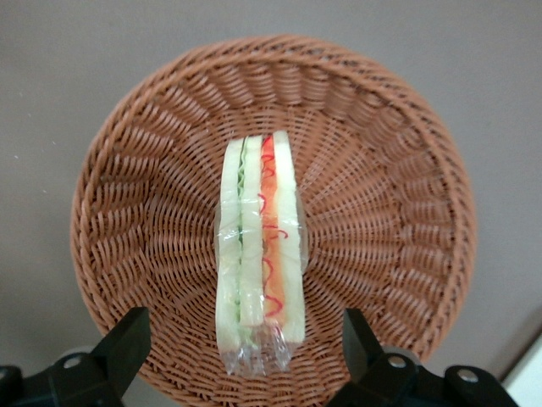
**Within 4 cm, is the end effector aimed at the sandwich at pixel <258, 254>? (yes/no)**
yes

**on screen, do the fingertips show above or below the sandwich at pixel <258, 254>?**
below

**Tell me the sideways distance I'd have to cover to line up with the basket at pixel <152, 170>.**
left: 8.6 cm

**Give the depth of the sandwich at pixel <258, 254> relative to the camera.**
about 18.8 cm

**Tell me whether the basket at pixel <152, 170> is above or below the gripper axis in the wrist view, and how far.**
up: 6.5 cm

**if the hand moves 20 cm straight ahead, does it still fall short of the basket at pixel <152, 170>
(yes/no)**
no

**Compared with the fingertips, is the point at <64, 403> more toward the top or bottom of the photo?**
bottom

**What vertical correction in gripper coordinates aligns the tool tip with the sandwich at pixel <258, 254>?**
up: 2.1 cm

